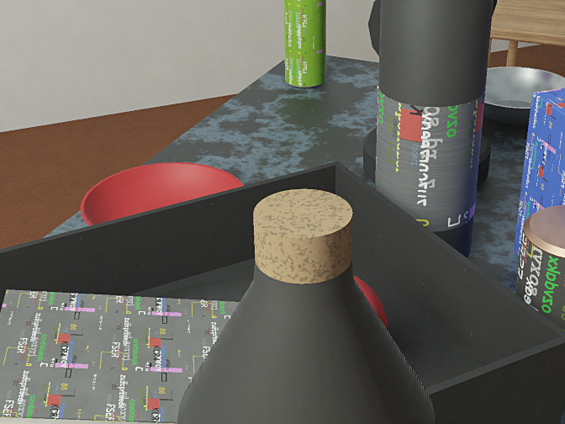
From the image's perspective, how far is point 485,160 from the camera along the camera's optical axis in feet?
3.077

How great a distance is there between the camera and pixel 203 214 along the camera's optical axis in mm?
790

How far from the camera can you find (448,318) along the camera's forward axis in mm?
728

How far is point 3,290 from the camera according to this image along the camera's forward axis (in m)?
0.730

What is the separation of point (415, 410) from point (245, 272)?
0.519 metres

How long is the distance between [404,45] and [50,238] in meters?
0.317

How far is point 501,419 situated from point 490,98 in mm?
598

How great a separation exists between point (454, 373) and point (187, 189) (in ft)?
1.170

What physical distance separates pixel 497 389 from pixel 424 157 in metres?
0.233

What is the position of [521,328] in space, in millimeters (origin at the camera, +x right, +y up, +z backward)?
(165, -80, -646)

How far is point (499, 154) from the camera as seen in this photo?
1.014 meters

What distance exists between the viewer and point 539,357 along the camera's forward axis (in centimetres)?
59.9

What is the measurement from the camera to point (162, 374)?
0.597 meters

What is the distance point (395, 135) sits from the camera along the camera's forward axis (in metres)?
0.767

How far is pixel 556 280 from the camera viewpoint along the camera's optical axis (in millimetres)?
646

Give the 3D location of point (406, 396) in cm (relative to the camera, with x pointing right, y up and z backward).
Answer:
(4.0, -5.9, -30.0)

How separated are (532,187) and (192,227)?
11.40 inches

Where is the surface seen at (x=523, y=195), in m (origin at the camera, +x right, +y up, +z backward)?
(0.208, 0.014, -0.809)
